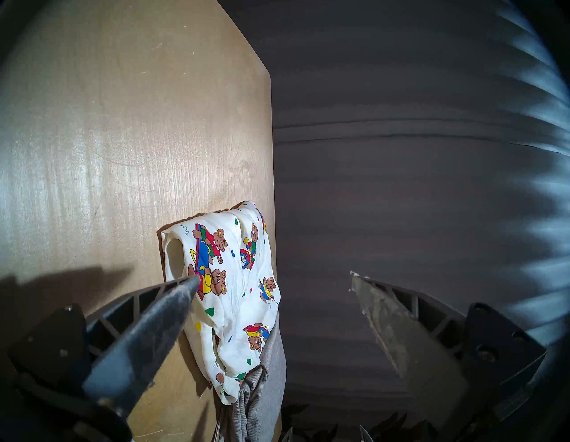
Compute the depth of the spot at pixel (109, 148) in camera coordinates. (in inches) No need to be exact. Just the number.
6
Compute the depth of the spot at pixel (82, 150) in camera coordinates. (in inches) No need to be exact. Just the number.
5
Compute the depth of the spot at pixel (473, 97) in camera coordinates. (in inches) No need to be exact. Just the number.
31
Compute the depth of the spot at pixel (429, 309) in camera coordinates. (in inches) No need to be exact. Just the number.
3
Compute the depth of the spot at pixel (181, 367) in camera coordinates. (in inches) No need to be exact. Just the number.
9
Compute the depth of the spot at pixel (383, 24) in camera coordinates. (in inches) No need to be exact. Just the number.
32
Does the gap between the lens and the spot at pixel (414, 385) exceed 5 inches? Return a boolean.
false
